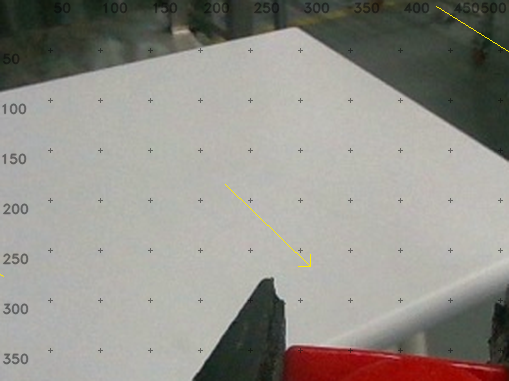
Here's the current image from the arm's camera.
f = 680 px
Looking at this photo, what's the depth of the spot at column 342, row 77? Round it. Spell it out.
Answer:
seventy-five centimetres
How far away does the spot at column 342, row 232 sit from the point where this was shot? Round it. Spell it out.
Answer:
fifty-three centimetres
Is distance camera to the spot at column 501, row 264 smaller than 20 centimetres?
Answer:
no
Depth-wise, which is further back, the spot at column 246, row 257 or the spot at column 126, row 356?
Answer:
the spot at column 246, row 257
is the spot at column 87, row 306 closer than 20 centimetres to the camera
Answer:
no
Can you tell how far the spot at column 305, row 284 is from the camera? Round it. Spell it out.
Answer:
forty-eight centimetres
